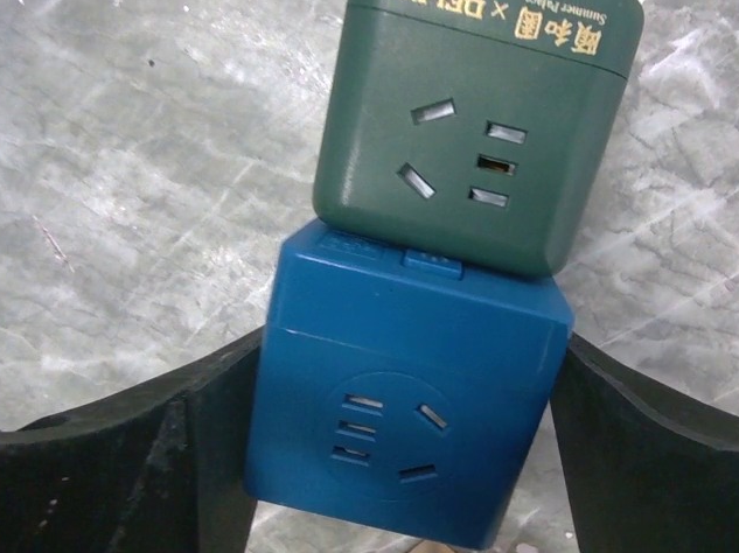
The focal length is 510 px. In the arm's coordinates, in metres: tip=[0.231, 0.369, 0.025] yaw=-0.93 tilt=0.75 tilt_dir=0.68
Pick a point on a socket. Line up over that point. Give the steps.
Socket: pixel (479, 79)
Going straight down, the gripper lands at: (415, 334)
Error right in the picture ~ 0.015 m
Error up in the picture ~ 0.061 m
Picture right, in the arm's axes = (cos(yaw), sin(yaw)) = (cos(-0.93), sin(-0.93)) = (0.598, -0.802)
Picture up, in the arm's axes = (-sin(yaw), cos(yaw)) = (0.802, 0.598)
Move = error right * picture right + error up * picture up = 0.015 * (0.598, -0.802) + 0.061 * (0.802, 0.598) = (0.058, 0.024) m
Target = tip + move = (0.231, 0.369) + (0.058, 0.024) = (0.289, 0.393) m
Length of the move = sqrt(0.058**2 + 0.024**2) = 0.063 m
Already lined up (within 0.02 m)? 0.063 >= 0.02, so no
